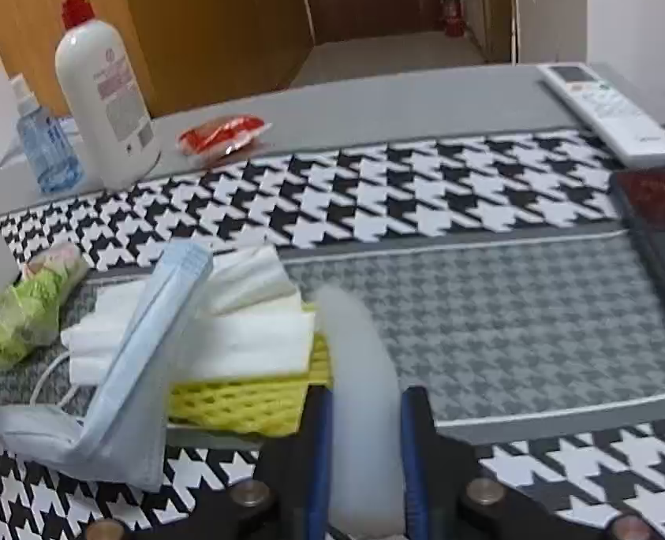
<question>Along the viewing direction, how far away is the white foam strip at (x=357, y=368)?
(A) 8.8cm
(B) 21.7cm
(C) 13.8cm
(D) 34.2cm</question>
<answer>(C) 13.8cm</answer>
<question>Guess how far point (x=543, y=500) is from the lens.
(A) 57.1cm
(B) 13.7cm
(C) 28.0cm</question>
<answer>(B) 13.7cm</answer>
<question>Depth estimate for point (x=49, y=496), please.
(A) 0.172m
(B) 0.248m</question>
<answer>(A) 0.172m</answer>
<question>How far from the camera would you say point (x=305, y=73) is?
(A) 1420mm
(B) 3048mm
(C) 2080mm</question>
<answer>(B) 3048mm</answer>
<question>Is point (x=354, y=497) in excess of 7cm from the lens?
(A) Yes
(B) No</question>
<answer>(A) Yes</answer>
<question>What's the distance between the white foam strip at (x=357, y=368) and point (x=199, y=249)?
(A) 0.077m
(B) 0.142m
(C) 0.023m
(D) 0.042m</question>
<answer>(A) 0.077m</answer>
